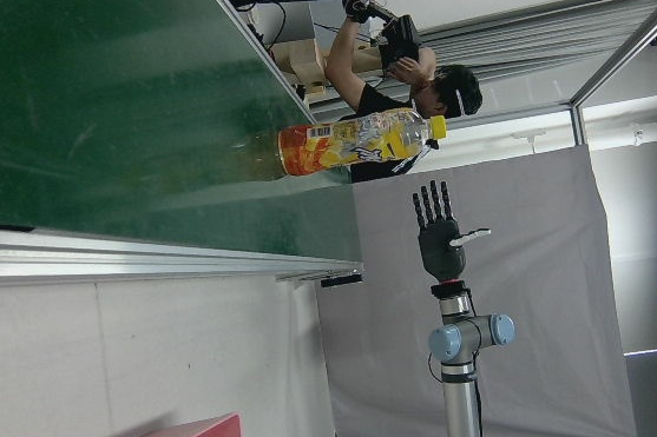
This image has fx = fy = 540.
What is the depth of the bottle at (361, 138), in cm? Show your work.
Physical size ≈ 6.0 cm
Endpoints: (358, 118), (365, 161)
Apparent size = √((365 − 358)² + (161 − 118)²) = 44 px
Depth = focal length × physical size / apparent size = 540 × 6.0 / 44 = 73.6 cm
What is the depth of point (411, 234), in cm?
174.3
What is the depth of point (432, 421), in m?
1.721
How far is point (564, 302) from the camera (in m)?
1.695
